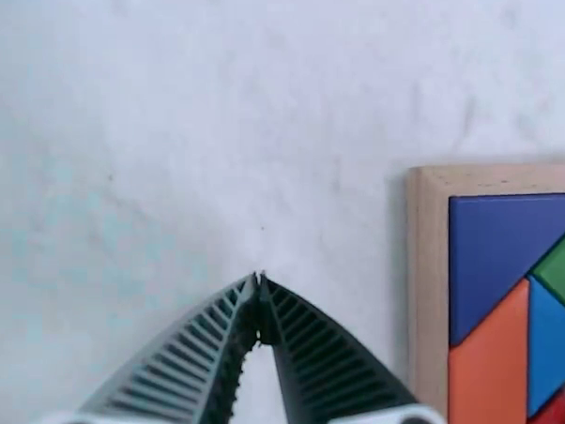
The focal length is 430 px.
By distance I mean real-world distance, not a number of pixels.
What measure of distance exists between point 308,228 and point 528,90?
8.1cm

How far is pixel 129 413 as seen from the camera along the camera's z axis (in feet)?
0.27

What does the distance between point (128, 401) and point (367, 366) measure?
0.167 feet

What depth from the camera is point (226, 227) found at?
0.14 m

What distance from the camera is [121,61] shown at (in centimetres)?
12.8

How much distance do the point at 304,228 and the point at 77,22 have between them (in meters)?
0.09

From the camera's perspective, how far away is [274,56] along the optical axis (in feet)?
0.42

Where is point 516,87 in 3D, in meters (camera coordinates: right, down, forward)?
(0.073, -0.039, 0.135)

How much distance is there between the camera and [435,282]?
136mm

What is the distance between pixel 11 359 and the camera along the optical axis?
5.47 inches

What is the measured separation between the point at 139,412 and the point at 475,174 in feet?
0.37

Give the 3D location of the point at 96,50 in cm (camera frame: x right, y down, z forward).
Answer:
(-5.6, -4.9, 12.7)

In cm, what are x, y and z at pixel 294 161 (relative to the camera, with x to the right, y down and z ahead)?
(0.4, -1.6, 13.4)

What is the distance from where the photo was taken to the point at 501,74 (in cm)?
13.4

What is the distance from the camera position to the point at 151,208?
0.439 feet

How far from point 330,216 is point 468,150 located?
48 mm

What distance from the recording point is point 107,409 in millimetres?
84
